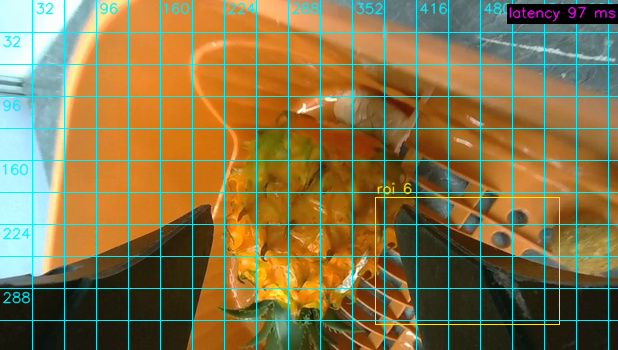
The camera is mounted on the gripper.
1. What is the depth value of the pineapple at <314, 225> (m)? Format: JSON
{"value_m": 0.153}
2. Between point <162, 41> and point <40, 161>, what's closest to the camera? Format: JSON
{"value": "point <162, 41>"}
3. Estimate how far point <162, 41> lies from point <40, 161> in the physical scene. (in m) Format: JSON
{"value_m": 0.697}
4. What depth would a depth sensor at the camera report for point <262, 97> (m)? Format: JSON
{"value_m": 0.219}
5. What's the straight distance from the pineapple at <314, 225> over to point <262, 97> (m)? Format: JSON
{"value_m": 0.108}
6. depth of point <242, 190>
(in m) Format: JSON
{"value_m": 0.170}
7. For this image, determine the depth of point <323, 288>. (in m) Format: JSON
{"value_m": 0.159}
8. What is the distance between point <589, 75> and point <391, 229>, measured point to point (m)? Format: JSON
{"value_m": 0.136}
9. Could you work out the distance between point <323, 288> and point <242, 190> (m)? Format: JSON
{"value_m": 0.067}
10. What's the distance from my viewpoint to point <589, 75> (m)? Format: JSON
{"value_m": 0.169}
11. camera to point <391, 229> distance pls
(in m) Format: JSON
{"value_m": 0.174}
